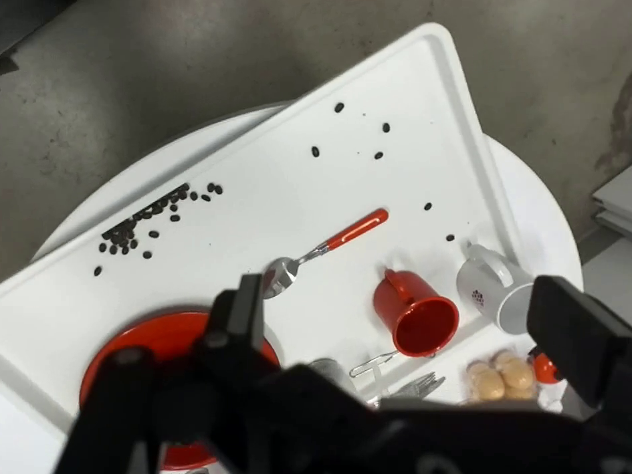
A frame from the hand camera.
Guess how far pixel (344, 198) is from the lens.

60.6 cm from the camera.

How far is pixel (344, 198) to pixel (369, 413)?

Roughly 52.6 cm in a straight line.

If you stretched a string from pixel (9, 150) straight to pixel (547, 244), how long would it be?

125.3 cm or so.

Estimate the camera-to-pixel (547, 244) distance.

I'd estimate 75.0 cm.

